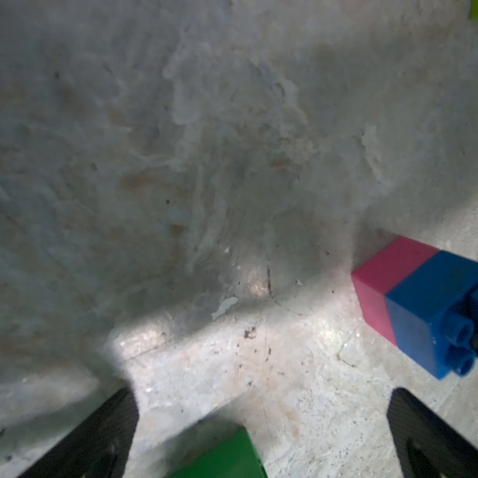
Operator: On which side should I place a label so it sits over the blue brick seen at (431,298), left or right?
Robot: right
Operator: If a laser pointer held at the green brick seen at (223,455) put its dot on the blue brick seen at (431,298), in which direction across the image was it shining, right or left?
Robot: right
